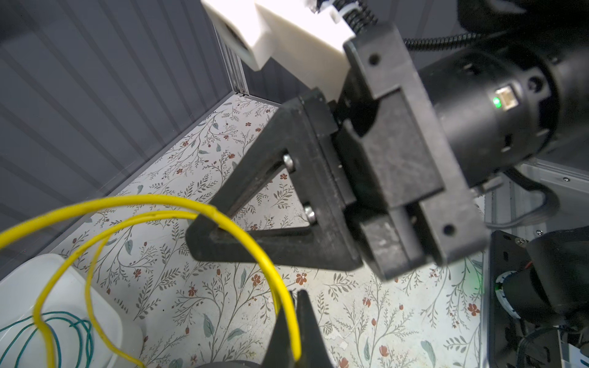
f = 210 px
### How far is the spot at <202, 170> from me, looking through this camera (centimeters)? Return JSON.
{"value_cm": 49.7}

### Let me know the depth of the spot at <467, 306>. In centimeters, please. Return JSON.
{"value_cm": 30.3}

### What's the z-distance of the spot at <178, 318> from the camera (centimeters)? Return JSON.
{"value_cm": 32.2}

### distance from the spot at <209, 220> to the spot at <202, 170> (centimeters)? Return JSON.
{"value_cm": 44.1}

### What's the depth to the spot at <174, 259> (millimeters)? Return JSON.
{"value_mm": 376}

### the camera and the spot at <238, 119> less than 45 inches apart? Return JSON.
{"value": true}

